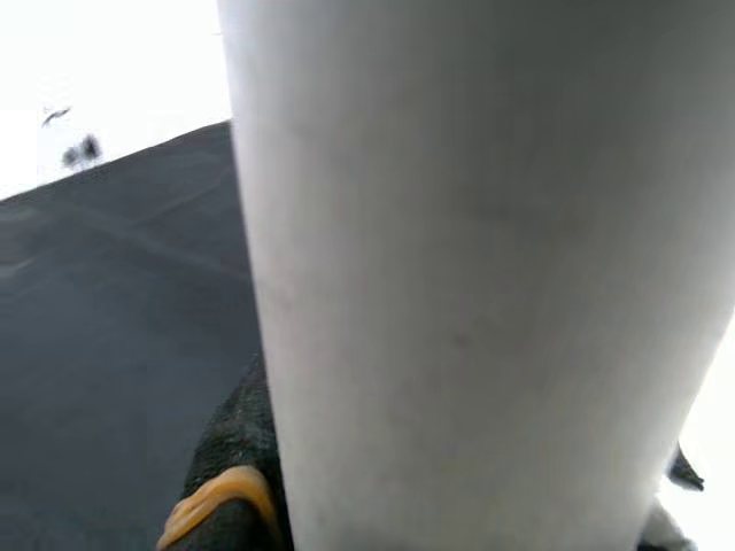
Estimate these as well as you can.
Between pixel (x=649, y=146) and pixel (x=206, y=440), which is further from where the shot was taken?
A) pixel (x=206, y=440)
B) pixel (x=649, y=146)
A) pixel (x=206, y=440)
Distance from pixel (x=682, y=300) to pixel (x=492, y=93)?
A) 11 millimeters
B) 48 millimeters
C) 29 millimeters
D) 18 millimeters
C) 29 millimeters
Depth reading at pixel (x=682, y=300)?
A) 97 millimeters
B) 47 millimeters
C) 23 millimeters
B) 47 millimeters
I want to know how far pixel (x=371, y=72) is from the camera.
A) 103 millimeters
B) 64 millimeters
C) 40 millimeters
C) 40 millimeters
How far does the camera sit from pixel (x=441, y=484)?
A) 54 millimeters
B) 37 millimeters
A) 54 millimeters
How far off is pixel (x=416, y=142) from whoever took this picture?
A) 19 millimeters
B) 85 millimeters
C) 40 millimeters
C) 40 millimeters
From the camera, how far is pixel (x=492, y=93)?
A) 11 millimeters
B) 21 millimeters
C) 38 millimeters
D) 6 millimeters
C) 38 millimeters
